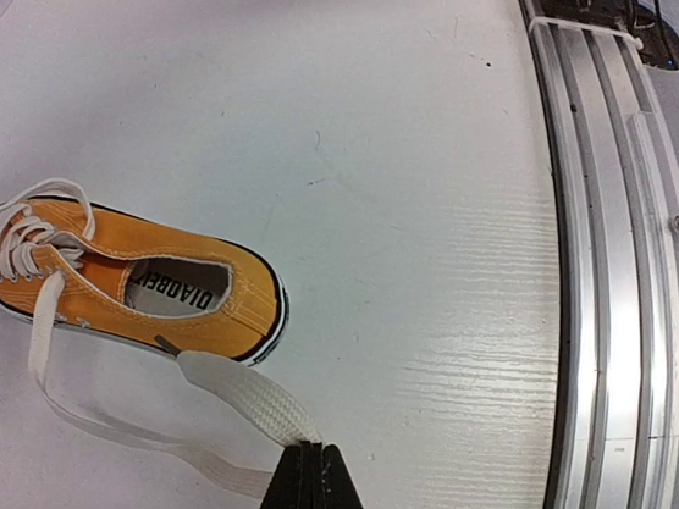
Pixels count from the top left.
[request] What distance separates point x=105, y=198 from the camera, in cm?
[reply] 26.0 cm.
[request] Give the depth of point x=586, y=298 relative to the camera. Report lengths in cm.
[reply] 19.5 cm.
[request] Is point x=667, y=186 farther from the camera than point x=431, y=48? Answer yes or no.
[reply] No.
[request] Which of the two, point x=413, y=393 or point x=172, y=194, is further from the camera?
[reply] Point x=172, y=194.
